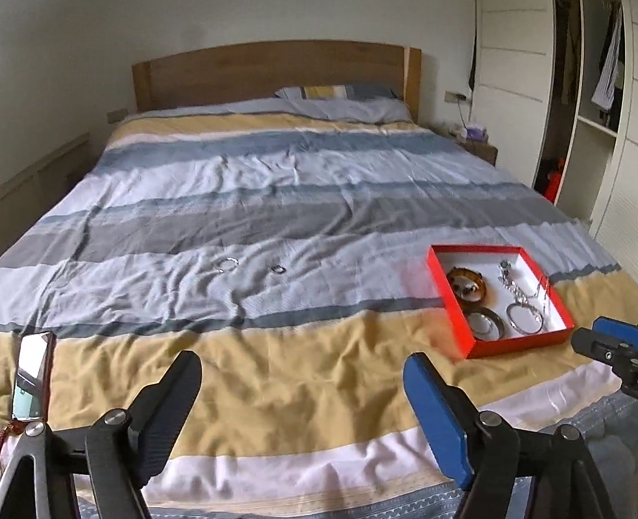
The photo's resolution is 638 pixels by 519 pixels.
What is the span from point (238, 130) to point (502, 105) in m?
1.660

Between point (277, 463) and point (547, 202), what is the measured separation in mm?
991

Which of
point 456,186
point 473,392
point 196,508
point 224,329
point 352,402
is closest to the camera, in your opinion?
point 196,508

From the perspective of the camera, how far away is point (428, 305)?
1.394ft

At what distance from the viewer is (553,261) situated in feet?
1.664

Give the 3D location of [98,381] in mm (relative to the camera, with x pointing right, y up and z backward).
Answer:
(-270, -148, -283)

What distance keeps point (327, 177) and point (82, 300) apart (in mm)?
662

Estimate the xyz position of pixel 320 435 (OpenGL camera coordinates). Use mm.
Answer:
(4, -171, -266)

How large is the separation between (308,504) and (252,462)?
0.223 feet

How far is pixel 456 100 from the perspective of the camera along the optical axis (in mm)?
1878

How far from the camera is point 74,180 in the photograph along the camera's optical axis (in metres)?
1.483

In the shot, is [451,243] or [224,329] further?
[451,243]

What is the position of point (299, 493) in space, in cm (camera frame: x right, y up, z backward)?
(-1.4, -20.2, -20.9)

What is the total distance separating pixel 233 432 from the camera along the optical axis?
0.859 ft

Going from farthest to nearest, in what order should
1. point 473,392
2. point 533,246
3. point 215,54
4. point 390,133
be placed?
point 215,54
point 390,133
point 533,246
point 473,392

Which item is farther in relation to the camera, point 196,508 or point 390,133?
point 390,133

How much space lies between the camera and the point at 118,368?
1.016 ft

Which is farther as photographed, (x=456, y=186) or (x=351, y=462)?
(x=456, y=186)

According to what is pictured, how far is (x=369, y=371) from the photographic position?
32.8 centimetres

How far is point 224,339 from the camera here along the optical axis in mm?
364

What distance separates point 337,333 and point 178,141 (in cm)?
121.8

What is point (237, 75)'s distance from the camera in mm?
1575

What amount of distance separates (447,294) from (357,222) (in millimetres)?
255
